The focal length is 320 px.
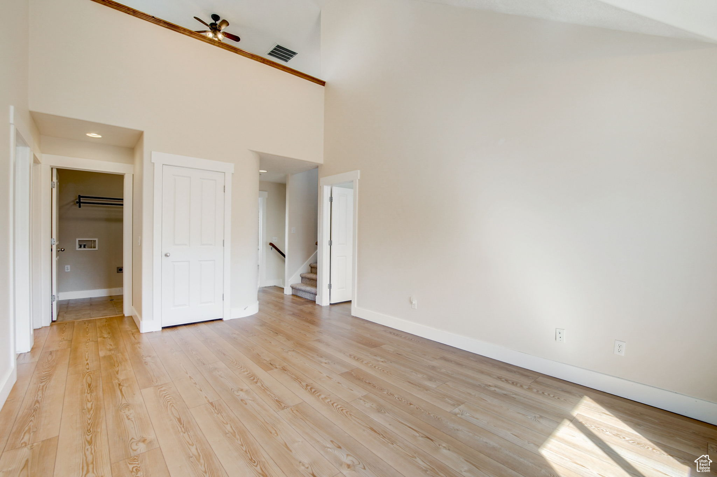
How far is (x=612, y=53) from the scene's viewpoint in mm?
2486

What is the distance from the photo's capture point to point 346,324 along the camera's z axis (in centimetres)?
432

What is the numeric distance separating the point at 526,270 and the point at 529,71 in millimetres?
1810

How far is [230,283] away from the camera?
4488 mm

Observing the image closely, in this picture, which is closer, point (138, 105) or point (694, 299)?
point (694, 299)

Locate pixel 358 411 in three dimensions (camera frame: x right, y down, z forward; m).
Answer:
(0.00, 1.18, 2.21)

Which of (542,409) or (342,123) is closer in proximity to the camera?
(542,409)

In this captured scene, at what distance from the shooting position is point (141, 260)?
12.9ft

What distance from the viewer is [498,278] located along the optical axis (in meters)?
3.15

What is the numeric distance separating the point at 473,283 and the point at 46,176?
5.16 meters

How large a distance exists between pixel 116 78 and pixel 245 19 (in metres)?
2.66

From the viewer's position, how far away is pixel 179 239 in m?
4.05

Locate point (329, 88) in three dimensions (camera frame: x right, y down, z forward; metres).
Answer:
(-0.46, -2.44, 5.25)

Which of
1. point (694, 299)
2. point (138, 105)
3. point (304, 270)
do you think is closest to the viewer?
point (694, 299)

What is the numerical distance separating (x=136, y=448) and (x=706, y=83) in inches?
165

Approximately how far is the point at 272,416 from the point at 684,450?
246cm

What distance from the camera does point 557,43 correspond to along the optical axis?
108 inches

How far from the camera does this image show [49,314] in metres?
4.09

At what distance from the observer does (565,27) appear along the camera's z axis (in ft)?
8.88

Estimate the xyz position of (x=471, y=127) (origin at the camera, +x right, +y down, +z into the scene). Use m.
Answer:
(1.17, -1.16, 3.37)

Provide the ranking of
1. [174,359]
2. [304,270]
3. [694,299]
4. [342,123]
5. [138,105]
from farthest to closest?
[304,270] → [342,123] → [138,105] → [174,359] → [694,299]

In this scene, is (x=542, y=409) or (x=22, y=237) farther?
(x=22, y=237)

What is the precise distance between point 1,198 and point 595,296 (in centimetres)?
448
